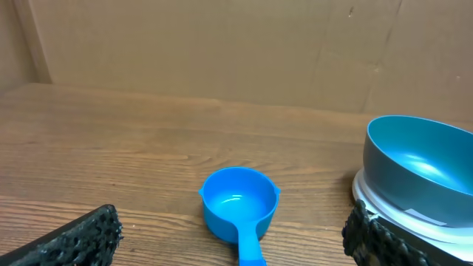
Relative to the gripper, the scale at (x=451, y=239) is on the right.
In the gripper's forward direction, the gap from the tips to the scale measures 11.0 cm.
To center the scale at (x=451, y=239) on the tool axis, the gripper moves 23.1 cm right and 14.2 cm down.
